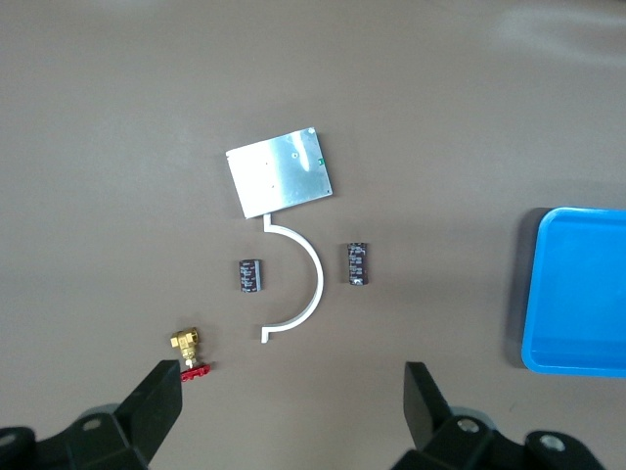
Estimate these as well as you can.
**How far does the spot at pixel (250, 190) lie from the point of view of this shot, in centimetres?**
I'd estimate 53.8 cm.

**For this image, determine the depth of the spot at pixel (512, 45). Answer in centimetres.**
56.3 cm, roughly.

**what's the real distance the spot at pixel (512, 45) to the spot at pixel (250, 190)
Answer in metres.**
roughly 0.445 m

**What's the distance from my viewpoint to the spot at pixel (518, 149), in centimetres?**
Looks like 58.1 cm.

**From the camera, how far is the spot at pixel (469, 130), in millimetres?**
It's 576 mm away.

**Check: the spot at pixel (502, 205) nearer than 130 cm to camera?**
Yes.

